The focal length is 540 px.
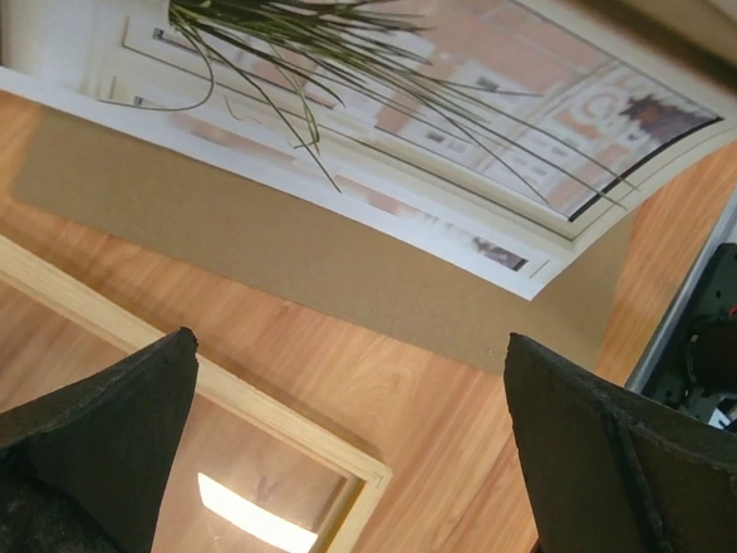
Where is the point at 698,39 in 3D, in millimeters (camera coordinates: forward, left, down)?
(225, -135, -97)

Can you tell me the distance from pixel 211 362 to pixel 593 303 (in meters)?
0.289

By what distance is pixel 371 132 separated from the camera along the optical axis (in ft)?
0.967

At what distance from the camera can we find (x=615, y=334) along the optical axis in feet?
1.430

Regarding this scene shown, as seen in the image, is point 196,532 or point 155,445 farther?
point 196,532

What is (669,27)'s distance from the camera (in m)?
0.221

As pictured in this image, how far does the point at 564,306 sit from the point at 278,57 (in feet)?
0.914

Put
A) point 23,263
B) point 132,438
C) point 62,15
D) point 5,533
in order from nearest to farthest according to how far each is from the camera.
point 5,533 < point 132,438 < point 62,15 < point 23,263

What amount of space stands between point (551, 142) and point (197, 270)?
0.699ft

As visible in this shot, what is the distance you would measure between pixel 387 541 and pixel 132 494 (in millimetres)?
296

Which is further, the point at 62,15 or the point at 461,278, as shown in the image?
the point at 461,278

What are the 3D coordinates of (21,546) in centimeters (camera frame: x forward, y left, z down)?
(6.8, 4.5, 3.5)

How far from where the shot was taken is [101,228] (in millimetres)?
296

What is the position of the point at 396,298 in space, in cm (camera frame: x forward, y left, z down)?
(36.4, -1.8, 1.5)

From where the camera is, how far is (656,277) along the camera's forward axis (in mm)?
453

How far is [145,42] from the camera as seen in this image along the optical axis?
248 millimetres

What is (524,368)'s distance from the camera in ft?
0.438

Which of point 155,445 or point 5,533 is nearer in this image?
point 5,533

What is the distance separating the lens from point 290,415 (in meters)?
0.318

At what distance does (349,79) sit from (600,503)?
22.2 cm

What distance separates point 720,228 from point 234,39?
446 mm

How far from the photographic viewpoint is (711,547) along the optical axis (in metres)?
0.065

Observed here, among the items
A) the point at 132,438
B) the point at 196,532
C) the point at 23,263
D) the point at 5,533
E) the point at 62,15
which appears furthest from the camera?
the point at 196,532
